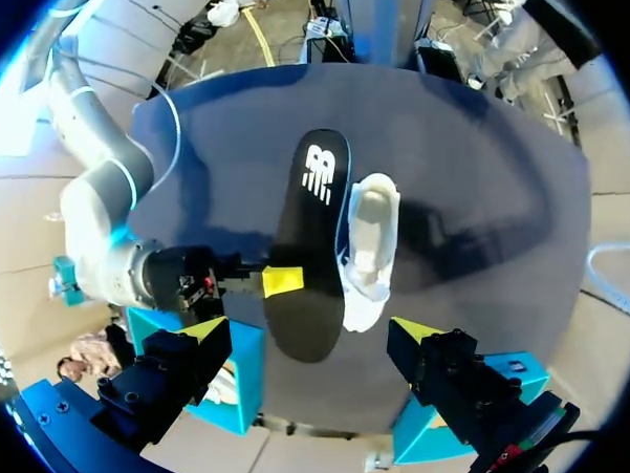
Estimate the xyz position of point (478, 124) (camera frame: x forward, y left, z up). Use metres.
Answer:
(0.351, -0.370, 0.252)

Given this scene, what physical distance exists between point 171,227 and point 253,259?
0.271m

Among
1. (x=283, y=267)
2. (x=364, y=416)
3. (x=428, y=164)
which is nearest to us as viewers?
(x=283, y=267)

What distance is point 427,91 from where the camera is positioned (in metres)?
0.368

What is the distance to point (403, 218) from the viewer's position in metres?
0.408

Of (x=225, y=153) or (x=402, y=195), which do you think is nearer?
(x=402, y=195)

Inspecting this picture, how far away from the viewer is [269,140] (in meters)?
0.444

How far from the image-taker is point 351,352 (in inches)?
17.73

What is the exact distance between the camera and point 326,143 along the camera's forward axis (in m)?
0.212

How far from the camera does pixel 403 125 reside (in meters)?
0.389

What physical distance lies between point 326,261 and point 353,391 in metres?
0.452

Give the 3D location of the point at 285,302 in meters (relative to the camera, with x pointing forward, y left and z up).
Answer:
(0.227, 0.031, -0.070)

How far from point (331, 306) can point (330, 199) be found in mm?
107

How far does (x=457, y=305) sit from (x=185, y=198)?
2.307 feet

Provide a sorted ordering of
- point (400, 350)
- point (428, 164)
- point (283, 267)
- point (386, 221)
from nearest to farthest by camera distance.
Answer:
point (400, 350) → point (283, 267) → point (386, 221) → point (428, 164)

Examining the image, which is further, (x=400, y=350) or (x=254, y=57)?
(x=254, y=57)

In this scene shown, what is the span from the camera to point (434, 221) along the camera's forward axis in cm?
39.6

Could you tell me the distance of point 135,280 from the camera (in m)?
0.199

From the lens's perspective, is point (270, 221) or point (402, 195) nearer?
point (402, 195)

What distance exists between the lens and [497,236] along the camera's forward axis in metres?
0.367

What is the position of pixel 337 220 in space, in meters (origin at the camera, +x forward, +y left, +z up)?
(0.209, -0.021, 0.015)

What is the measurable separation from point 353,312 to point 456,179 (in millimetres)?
333

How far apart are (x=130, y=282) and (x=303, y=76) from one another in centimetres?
51.9
